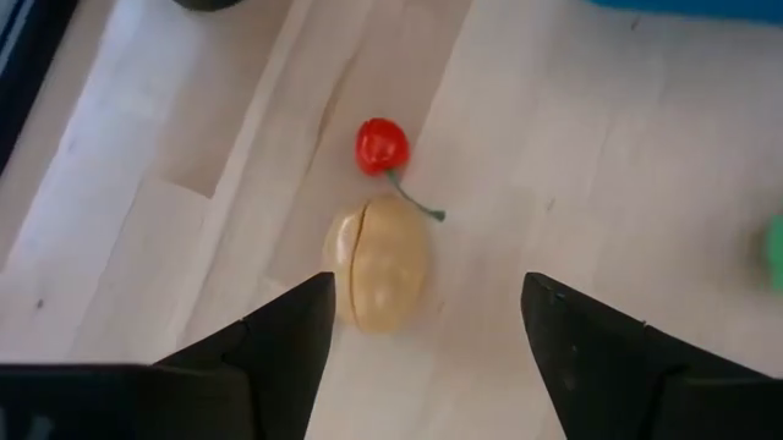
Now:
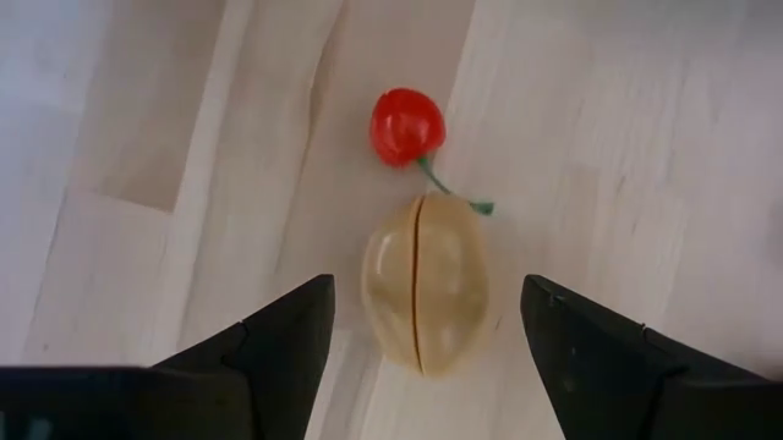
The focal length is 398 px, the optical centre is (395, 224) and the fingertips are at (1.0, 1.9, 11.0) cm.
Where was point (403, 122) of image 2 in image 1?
[375, 142]
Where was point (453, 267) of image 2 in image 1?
[389, 248]
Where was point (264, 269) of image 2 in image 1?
[268, 247]
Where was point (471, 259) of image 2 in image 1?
[406, 244]
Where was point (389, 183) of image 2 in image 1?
[365, 188]
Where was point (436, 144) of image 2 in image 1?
[401, 161]
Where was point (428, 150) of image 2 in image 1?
[395, 165]
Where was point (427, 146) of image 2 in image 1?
[393, 161]
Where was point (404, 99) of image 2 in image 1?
[379, 126]
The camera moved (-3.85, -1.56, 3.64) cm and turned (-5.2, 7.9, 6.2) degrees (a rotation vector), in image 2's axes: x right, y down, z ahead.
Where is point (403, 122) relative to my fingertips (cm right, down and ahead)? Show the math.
Same point in image 1: (375, 142)
Lens distortion: small
With the camera's turn undone = (375, 142) rotated by (5.2, -7.9, -6.2) degrees = (307, 107)
Shift in x = 307 - 403 = -96 px
Pixels from centre = 307 - 395 = -88 px
Depth = (focal length · move right - pixels from centre · move ahead) / shift = (398 · (-3.85) - (-88) · 3.64) / (-96) = (-1532.3 - (-320.32)) / (-96) = -1211.98 / (-96) = 12.6 cm
Right of the camera = (x - centre x) · depth / focal length = (403 - 395) · 12.6 / 398 = 0.3 cm
Down from the camera = (y - centre y) · depth / focal length = (122 - 224) · 12.6 / 398 = -3.2 cm
From the fingertips = (right, down, depth) - fingertips = (0.3, -3.2, 12.6) - (1.0, 1.9, 11.0) = (-0.7, -5.1, 1.6) cm
Would closing now pinch that exact spot? no
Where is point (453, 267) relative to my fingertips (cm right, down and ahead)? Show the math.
Same point in image 1: (389, 248)
Lens distortion: small
With the camera's turn undone = (389, 248) rotated by (5.2, -7.9, -6.2) degrees = (334, 215)
Shift in x = 334 - 453 = -119 px
Pixels from centre = 334 - 395 = -61 px
Depth = (focal length · move right - pixels from centre · move ahead) / shift = (398 · (-3.85) - (-61) · 3.64) / (-119) = (-1532.3 - (-222.04)) / (-119) = -1310.26 / (-119) = 11.0 cm
Right of the camera = (x - centre x) · depth / focal length = (453 - 395) · 11.0 / 398 = 1.6 cm
Down from the camera = (y - centre y) · depth / focal length = (267 - 224) · 11.0 / 398 = 1.2 cm
From the fingertips = (right, down, depth) - fingertips = (1.6, 1.2, 11.0) - (1.0, 1.9, 11.0) = (0.6, -0.7, 0.0) cm
Would closing now pinch that exact spot? yes
